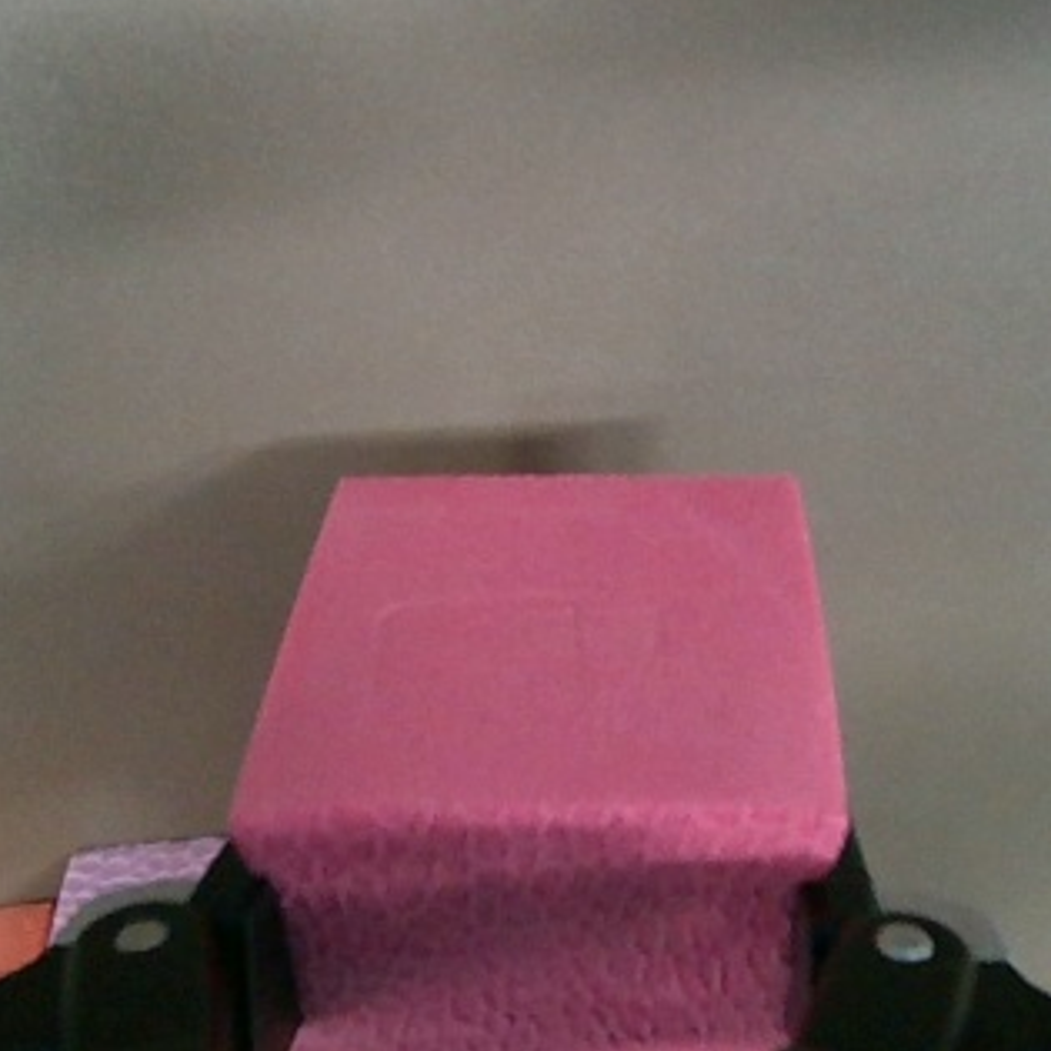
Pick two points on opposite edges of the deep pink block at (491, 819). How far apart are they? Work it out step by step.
Real size ≈ 5.9 cm
Edge pixels: (231, 819), (845, 819)
Size in pixels = 845 - 231 = 614 px
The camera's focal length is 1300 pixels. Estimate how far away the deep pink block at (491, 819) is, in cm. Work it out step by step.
Depth = focal length * real size / size in pixels = 1300 * 5.9 / 614 = 12.5 cm
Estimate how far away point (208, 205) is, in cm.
18.1
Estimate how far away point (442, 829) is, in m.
0.121
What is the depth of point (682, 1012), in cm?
13.2
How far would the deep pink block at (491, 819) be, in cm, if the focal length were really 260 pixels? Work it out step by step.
Depth = focal length * real size / size in pixels = 260 * 5.9 / 614 = 2.5 cm
